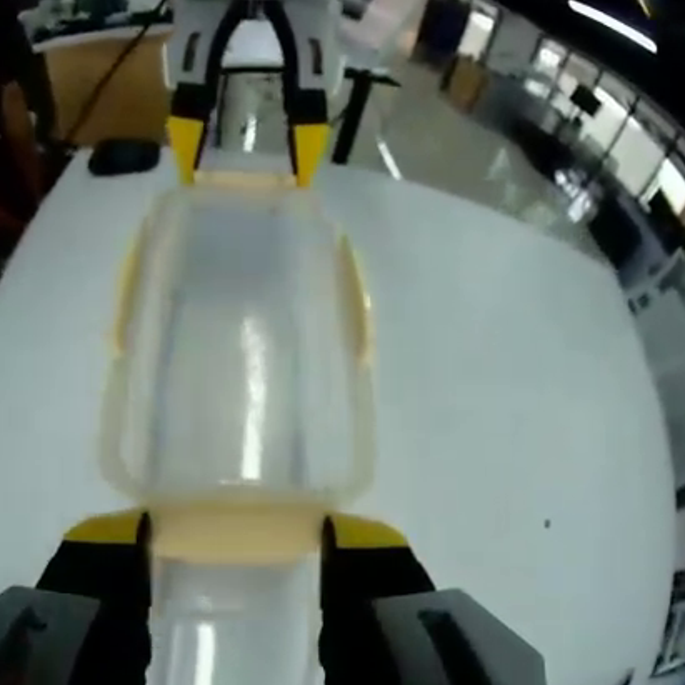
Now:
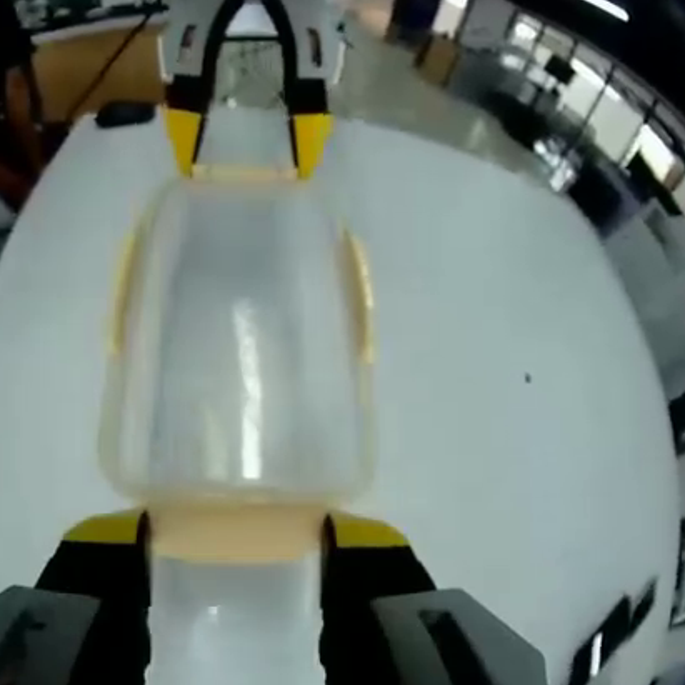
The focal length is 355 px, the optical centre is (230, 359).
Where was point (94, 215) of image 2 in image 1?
[76, 314]
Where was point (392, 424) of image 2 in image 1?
hidden
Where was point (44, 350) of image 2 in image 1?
[20, 500]
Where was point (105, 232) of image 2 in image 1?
[88, 343]
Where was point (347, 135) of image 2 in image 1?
[387, 199]
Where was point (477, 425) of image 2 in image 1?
[484, 588]
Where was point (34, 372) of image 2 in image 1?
[12, 524]
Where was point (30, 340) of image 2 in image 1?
[5, 484]
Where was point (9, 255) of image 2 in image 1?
out of view
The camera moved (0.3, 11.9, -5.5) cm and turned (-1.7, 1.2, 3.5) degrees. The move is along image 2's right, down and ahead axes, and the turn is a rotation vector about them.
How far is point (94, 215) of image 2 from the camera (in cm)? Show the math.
Match in image 1: (76, 314)
Lens distortion: too large to triangulate
Depth by eye ~ 34.8 cm
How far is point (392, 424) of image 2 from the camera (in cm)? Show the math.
Match in image 1: hidden, so can't triangulate
Depth by eye ~ 26.1 cm
